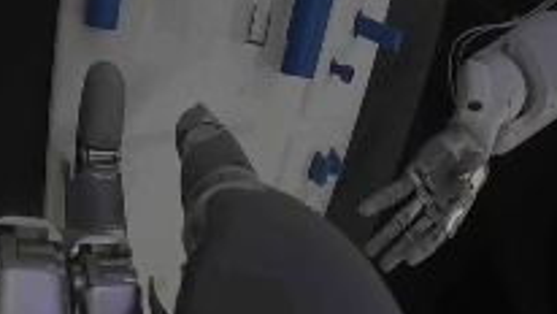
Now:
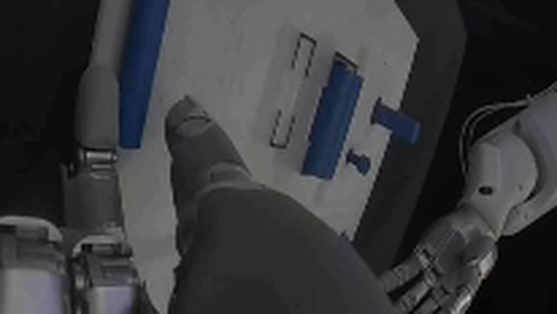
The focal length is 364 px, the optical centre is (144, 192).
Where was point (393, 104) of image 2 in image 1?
[376, 17]
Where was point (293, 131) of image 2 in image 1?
[271, 27]
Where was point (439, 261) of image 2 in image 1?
[431, 179]
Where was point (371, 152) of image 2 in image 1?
[356, 64]
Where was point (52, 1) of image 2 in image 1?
out of view
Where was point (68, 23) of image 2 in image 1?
out of view
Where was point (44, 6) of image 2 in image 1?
out of view
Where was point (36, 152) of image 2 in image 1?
[19, 40]
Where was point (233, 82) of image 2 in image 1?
out of view
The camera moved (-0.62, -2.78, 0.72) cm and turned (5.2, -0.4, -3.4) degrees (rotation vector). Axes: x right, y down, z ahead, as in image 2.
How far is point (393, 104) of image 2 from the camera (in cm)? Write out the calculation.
In image 1: (376, 17)
Lens distortion: too large to triangulate
Depth by eye ~ 33.8 cm
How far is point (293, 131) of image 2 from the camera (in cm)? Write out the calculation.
In image 1: (271, 27)
Lens distortion: too large to triangulate
Depth by eye ~ 21.3 cm
